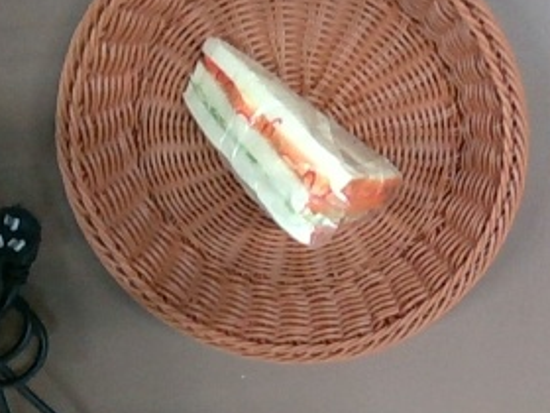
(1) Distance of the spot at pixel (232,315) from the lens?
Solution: Approximately 0.514 m.
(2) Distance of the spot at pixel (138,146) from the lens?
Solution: Approximately 0.513 m.
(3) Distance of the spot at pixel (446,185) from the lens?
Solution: Approximately 0.501 m.
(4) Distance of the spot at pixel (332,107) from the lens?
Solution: Approximately 0.499 m.
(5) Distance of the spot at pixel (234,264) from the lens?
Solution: Approximately 0.529 m.
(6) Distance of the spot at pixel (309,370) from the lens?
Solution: Approximately 0.559 m.
